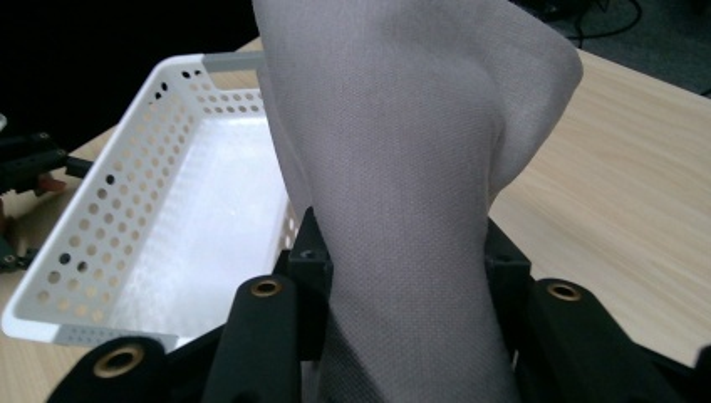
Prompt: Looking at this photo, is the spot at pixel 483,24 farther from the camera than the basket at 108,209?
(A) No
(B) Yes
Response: A

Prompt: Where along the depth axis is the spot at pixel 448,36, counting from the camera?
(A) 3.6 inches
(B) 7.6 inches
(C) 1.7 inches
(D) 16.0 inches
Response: A

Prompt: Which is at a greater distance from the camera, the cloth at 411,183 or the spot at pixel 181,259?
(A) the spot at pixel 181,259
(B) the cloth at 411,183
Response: A

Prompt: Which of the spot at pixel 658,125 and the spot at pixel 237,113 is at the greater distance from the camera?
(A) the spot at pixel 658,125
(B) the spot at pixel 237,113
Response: B

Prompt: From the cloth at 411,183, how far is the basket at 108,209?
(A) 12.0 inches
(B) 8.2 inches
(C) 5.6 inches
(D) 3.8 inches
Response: A

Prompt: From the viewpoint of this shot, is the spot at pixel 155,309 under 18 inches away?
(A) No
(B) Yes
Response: B

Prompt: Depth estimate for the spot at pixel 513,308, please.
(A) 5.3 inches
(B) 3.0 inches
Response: B

